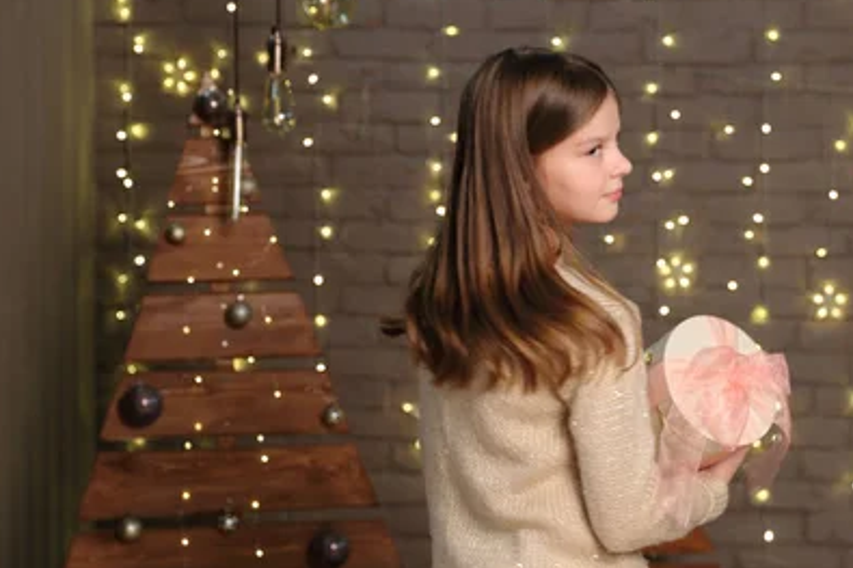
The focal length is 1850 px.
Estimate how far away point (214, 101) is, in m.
3.59
